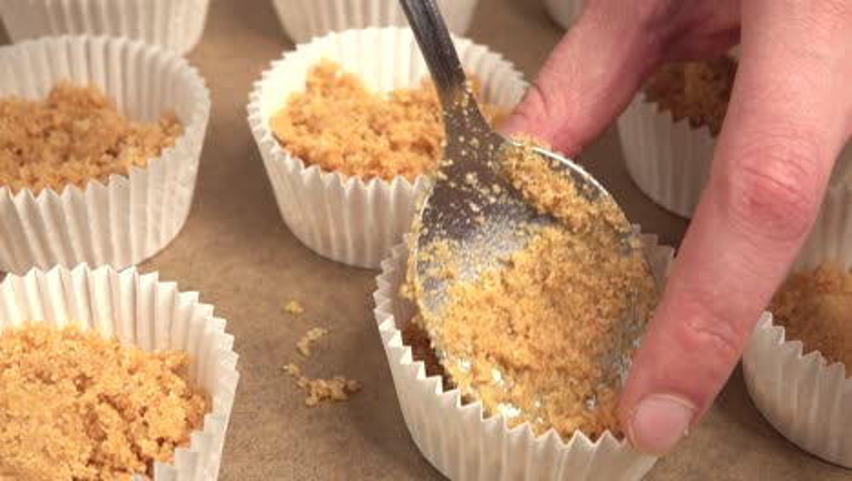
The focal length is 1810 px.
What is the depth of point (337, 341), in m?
0.400
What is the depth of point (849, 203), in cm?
39.9
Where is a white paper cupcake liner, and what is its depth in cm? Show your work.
Pixel: (354, 199)
Edges: (299, 239), (415, 42)
Size in the image = √((415 − 299)² + (239 − 42)²) = 229 px
Physical size ≈ 5.3 cm
Depth = focal length × physical size ÷ size in the image = 1810 × 5.3 ÷ 229 = 41.9 cm
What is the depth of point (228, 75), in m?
0.481
